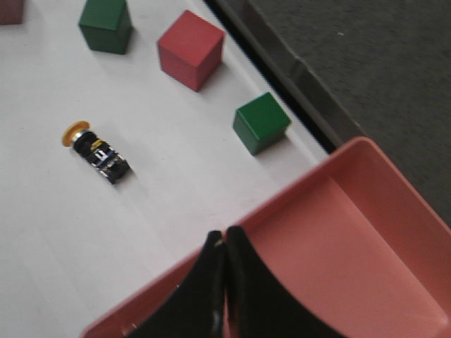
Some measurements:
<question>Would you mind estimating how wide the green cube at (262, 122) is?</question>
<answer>About 2.4 in</answer>
